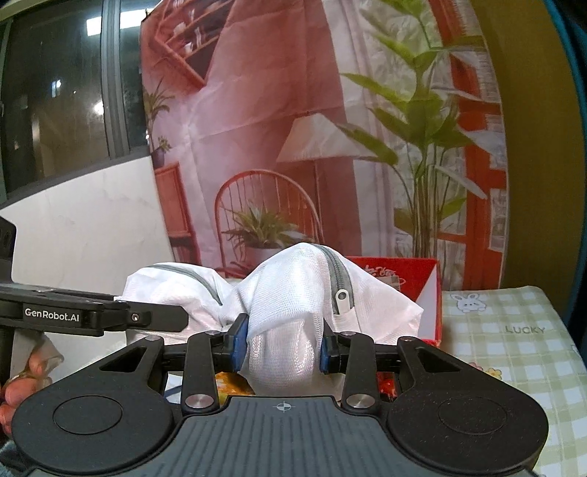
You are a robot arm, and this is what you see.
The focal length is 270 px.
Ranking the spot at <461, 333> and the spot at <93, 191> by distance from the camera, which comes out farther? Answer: the spot at <93, 191>
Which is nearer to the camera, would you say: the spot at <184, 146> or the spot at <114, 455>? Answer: the spot at <114, 455>
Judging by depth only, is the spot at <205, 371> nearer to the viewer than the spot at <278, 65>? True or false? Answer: true
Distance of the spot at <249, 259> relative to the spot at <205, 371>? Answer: ~91.2 cm
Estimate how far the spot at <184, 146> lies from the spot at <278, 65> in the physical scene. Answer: ~48.6 cm
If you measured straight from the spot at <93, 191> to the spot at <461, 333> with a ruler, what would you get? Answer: ~145.2 cm
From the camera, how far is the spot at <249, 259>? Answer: ~97.6 cm
